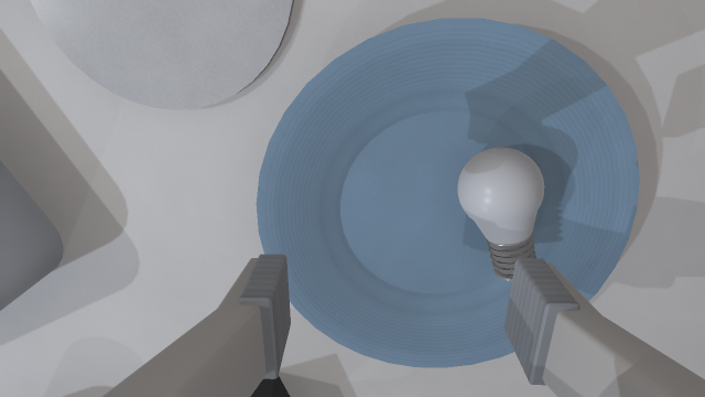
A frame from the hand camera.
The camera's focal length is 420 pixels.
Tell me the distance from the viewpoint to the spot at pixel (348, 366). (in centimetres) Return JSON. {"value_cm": 21.1}
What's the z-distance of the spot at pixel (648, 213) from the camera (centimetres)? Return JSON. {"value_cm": 17.6}
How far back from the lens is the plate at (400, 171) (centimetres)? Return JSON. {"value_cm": 16.8}
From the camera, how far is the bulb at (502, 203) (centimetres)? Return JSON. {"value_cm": 14.0}
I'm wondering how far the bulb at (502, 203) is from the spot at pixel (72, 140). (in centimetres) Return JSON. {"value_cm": 16.9}
